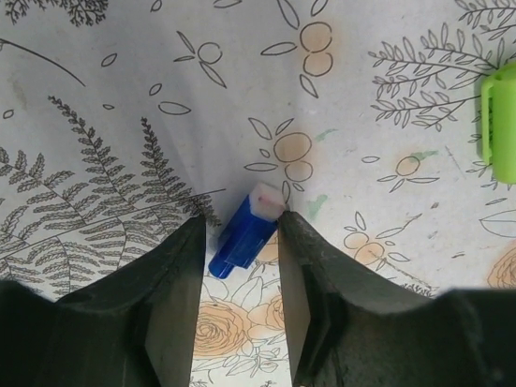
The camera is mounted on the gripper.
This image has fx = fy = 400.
Tapping the floral table cover seen at x=65, y=43 on its left edge sends it which way, toward the centre or away from the centre of the image?
A) toward the centre
B) away from the centre
A) toward the centre

Pushing the floral table cover seen at x=65, y=43 from its right side in the image, would it travel toward the edge or the middle of the photo?
A) the middle
B) the edge
B) the edge

